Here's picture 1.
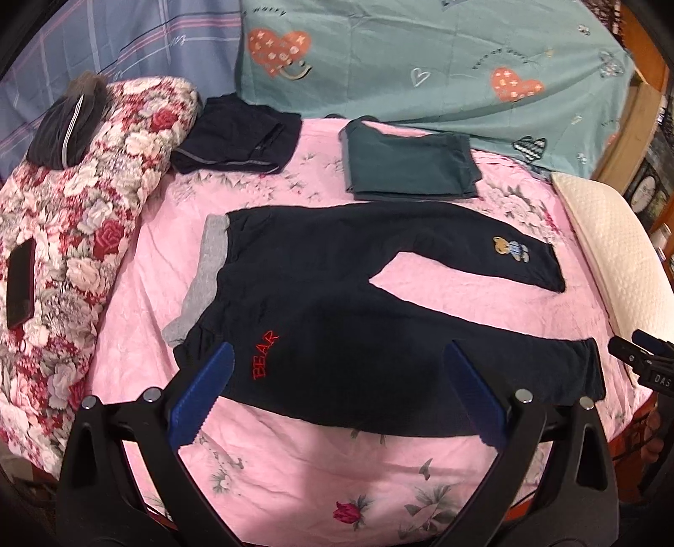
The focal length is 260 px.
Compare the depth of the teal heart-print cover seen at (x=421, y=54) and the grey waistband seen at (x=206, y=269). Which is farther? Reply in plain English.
My answer is the teal heart-print cover.

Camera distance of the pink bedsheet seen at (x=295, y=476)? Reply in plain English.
Estimated at 0.20 m.

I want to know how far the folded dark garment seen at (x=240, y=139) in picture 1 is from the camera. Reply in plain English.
Somewhere near 0.45 m.

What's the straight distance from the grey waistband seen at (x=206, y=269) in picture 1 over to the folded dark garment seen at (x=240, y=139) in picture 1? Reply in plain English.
That's roughly 0.30 m.

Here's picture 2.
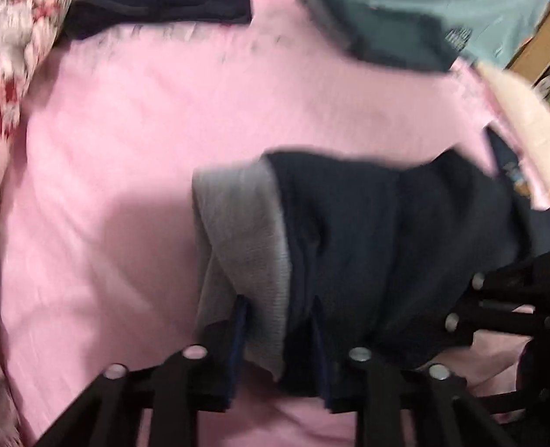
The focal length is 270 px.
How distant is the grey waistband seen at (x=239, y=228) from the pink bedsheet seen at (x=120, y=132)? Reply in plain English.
Roughly 0.14 m in a straight line.

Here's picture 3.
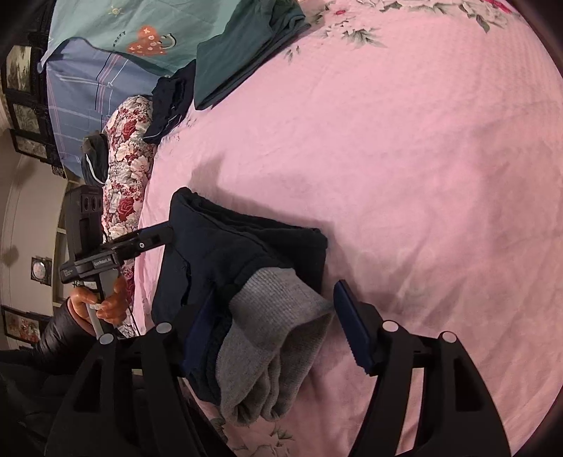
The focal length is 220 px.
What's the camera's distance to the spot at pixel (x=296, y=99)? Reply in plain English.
Around 0.20 m.

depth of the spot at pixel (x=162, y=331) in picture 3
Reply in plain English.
0.07 m.

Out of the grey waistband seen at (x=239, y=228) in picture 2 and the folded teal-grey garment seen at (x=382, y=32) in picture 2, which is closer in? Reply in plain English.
The grey waistband is in front.

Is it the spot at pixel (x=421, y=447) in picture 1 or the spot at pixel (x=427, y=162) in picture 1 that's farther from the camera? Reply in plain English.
The spot at pixel (x=427, y=162) in picture 1 is deeper.

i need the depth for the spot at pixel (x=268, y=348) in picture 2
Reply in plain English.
About 0.10 m.

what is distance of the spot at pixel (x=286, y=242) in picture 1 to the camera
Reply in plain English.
Maybe 0.36 m.

